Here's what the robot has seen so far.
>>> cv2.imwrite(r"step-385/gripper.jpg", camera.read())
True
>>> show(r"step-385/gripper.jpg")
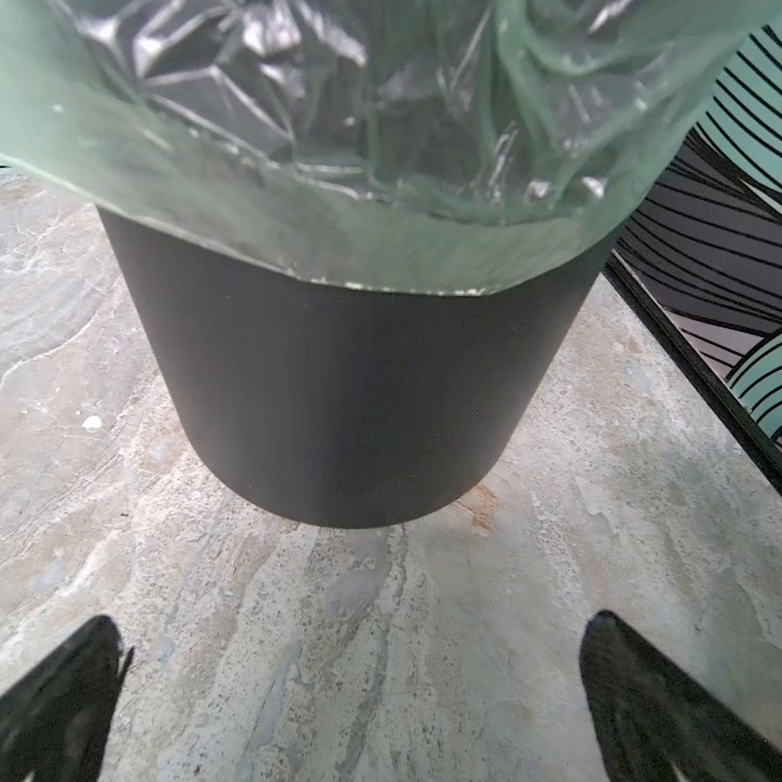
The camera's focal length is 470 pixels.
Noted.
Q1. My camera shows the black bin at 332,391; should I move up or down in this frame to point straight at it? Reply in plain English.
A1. Up, in the image.

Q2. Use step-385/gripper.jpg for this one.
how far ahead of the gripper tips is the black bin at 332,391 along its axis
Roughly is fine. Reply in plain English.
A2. 0.06 m or so.

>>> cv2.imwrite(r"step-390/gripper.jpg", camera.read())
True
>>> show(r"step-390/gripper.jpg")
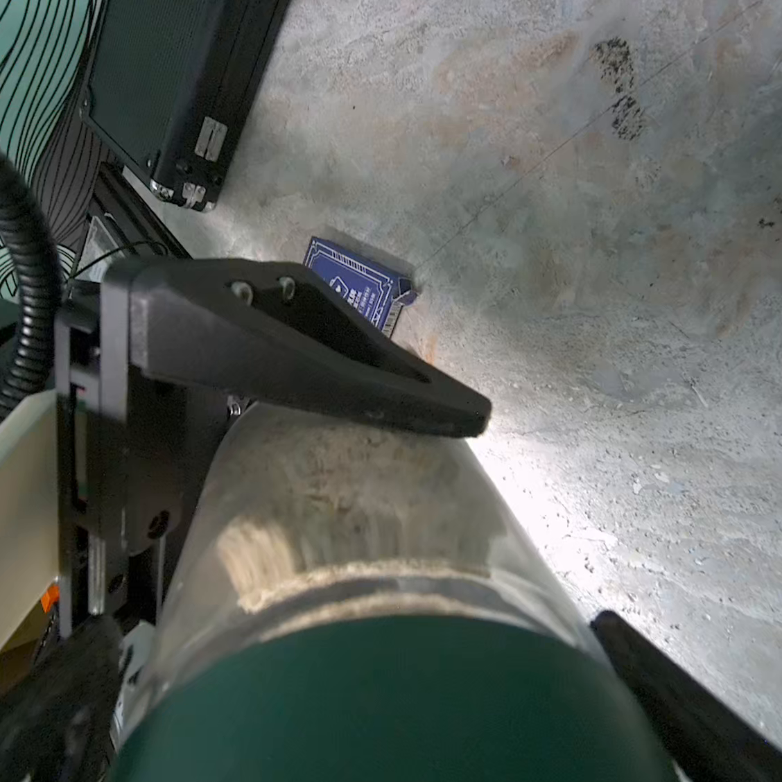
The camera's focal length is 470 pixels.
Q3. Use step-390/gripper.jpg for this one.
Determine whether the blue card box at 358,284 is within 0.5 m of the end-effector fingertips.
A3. Yes.

